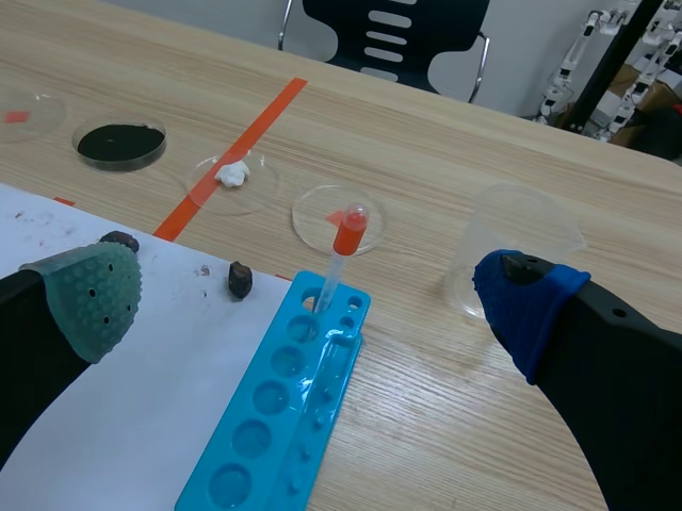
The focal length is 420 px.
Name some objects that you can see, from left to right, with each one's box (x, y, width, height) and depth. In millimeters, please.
1. white paper sheet: [0, 184, 290, 327], 263 mm
2. clear petri dish: [0, 87, 67, 57], 449 mm
3. clear petri dish: [72, 113, 94, 58], 433 mm
4. black powder: [77, 125, 88, 38], 431 mm
5. dark rock: [99, 231, 41, 22], 343 mm
6. blue test tube rack: [175, 271, 195, 240], 200 mm
7. clear petri dish: [186, 150, 93, 66], 420 mm
8. white cotton ball: [215, 161, 35, 26], 412 mm
9. dark rock: [228, 262, 25, 37], 327 mm
10. clear petri dish: [292, 185, 95, 69], 409 mm
11. black chair: [303, 0, 187, 102], 1098 mm
12. plastic dropper: [313, 204, 56, 109], 194 mm
13. clear plastic beaker: [444, 184, 141, 134], 326 mm
14. cardboard box: [591, 65, 89, 82], 1661 mm

